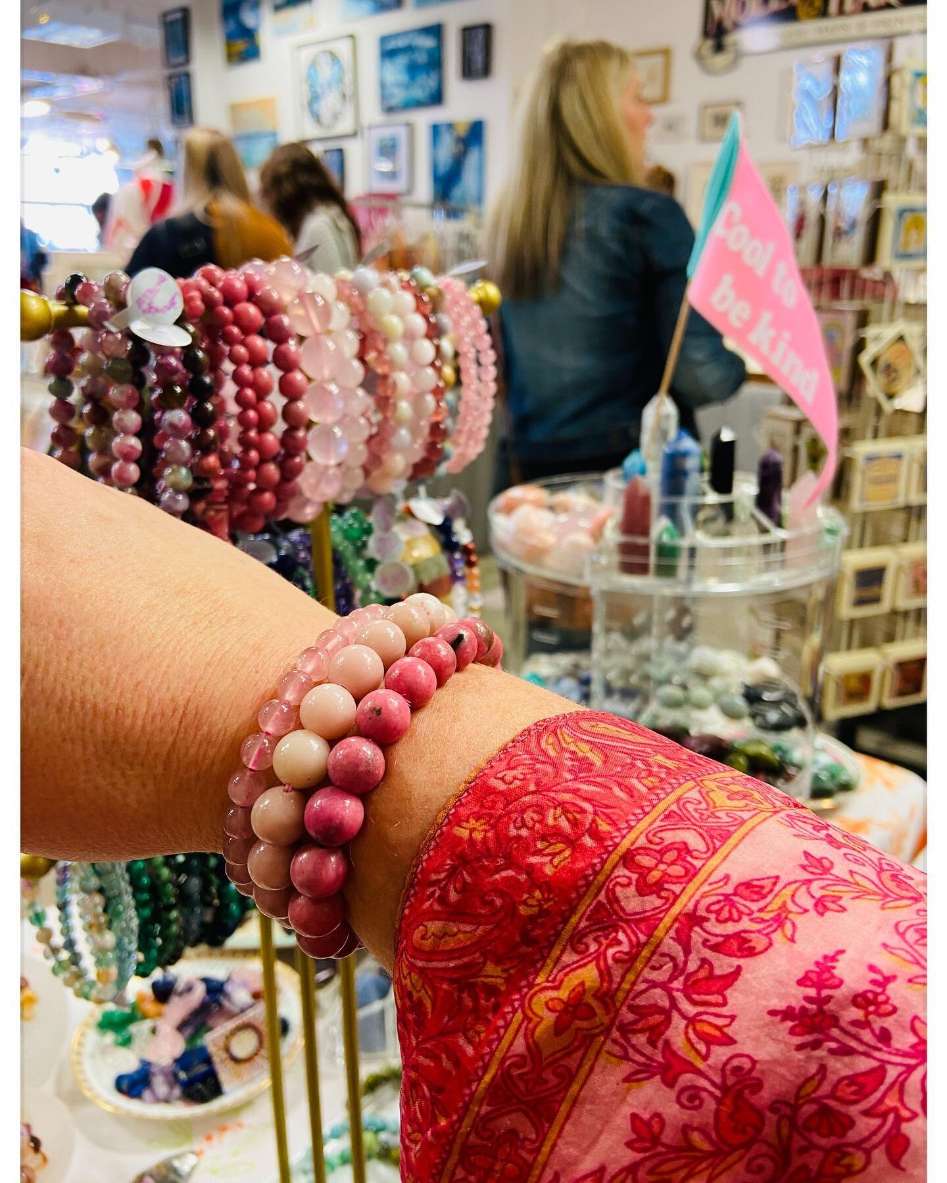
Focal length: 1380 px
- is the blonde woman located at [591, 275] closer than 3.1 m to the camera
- Yep
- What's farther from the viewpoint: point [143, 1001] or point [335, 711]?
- Point [143, 1001]
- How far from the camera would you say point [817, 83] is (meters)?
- 2.51 m
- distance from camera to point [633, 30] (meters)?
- 2.59 m
